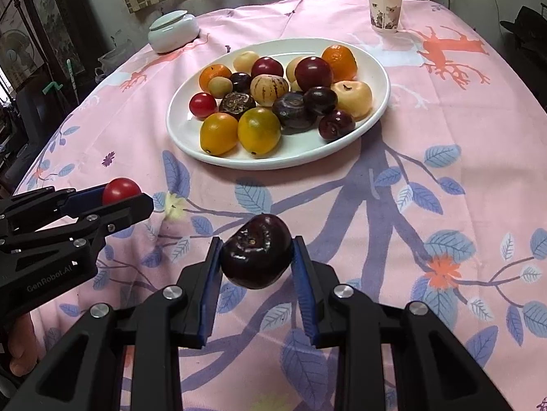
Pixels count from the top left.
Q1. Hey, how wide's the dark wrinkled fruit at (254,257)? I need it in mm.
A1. about 34 millimetres

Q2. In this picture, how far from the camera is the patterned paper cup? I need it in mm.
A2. about 318 millimetres

